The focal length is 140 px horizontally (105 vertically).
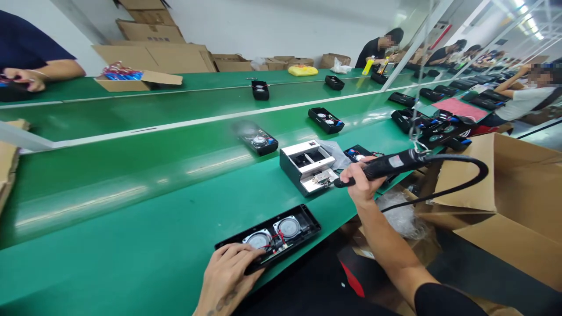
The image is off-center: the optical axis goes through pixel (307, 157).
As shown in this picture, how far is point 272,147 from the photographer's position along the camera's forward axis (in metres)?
0.568

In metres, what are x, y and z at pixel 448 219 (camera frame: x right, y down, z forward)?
(0.727, 0.424, 0.712)

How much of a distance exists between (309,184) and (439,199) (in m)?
0.703

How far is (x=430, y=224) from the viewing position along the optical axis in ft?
2.708

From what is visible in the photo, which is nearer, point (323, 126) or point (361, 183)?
point (361, 183)

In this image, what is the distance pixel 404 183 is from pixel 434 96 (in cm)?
114.1

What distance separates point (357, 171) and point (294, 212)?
0.885 ft

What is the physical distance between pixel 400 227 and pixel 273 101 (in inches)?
52.84

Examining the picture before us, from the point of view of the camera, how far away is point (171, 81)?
793 millimetres

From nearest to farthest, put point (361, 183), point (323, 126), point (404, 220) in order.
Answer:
1. point (361, 183)
2. point (323, 126)
3. point (404, 220)

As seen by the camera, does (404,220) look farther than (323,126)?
Yes

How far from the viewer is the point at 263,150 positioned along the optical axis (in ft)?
1.812

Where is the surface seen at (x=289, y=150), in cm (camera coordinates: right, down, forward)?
(-5.8, -2.9, 41.0)

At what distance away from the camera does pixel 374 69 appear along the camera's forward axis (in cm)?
181.8

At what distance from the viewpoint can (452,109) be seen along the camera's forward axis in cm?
116.1

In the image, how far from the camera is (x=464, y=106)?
133.0cm

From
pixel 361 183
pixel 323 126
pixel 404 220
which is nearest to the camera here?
pixel 361 183

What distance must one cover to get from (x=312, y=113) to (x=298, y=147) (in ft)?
1.427

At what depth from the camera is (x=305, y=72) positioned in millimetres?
1272

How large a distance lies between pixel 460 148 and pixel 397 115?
42.7cm

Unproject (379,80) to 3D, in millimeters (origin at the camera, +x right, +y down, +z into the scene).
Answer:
(817, -1168, 1580)

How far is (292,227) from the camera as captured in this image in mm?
354
